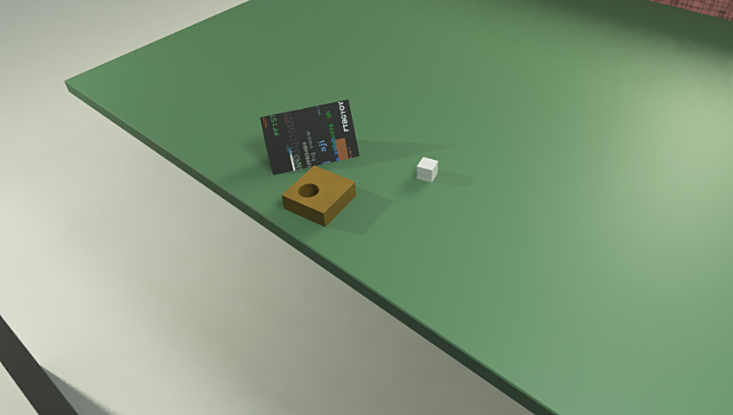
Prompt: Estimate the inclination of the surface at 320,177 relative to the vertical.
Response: Roughly 90°.

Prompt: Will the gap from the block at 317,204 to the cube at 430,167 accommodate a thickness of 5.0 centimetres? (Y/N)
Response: Y.

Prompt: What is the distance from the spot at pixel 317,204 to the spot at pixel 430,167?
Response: Roughly 19.4 centimetres.

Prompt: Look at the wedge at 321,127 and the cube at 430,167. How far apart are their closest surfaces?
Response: Roughly 11.4 centimetres.

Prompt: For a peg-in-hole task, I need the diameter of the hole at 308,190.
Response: Roughly 3.3 centimetres.

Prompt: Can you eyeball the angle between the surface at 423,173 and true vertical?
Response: Roughly 1°.

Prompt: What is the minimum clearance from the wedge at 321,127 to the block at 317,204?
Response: Roughly 3.4 centimetres.

